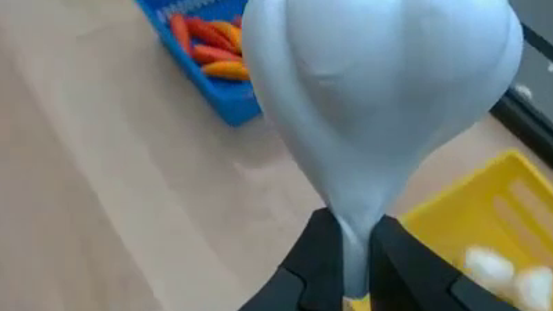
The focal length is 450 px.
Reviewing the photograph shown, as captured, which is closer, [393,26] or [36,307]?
[393,26]

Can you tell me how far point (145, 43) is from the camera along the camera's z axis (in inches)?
16.19

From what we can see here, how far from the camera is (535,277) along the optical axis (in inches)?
10.47

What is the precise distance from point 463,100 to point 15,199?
1.086 feet

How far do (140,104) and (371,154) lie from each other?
1.015ft

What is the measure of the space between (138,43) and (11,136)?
12.6cm

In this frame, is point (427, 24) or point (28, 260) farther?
point (28, 260)

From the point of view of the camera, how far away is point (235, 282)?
0.302 metres

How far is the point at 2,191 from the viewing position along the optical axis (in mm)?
338

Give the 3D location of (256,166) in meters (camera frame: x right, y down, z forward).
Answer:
(-0.014, 0.008, 0.347)

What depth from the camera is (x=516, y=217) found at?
0.979 feet

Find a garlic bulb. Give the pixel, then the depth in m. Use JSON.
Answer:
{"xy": [382, 57], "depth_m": 0.090}

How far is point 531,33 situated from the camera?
5.150 ft

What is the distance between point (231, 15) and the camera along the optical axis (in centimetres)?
42.5

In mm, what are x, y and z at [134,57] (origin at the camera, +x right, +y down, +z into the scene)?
(-121, -85, 403)

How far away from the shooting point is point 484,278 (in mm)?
262

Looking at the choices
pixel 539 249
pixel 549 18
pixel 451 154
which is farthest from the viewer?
pixel 549 18

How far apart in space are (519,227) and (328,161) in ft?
0.852
